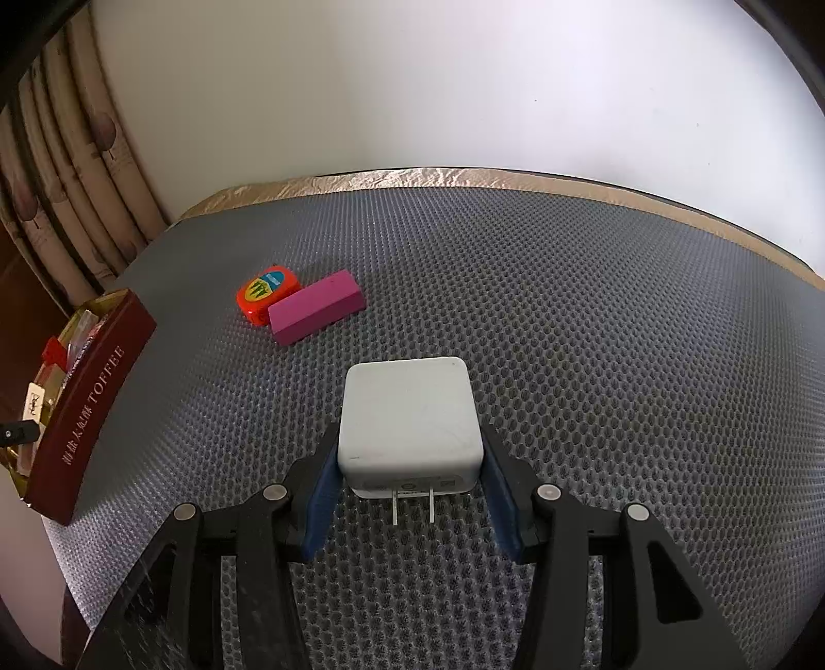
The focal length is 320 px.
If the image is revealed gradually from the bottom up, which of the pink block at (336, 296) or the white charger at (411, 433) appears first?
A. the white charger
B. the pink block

A. the white charger

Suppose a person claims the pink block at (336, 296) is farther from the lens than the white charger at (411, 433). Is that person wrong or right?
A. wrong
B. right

B. right

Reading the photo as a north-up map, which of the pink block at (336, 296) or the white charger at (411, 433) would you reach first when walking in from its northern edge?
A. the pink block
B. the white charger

A. the pink block

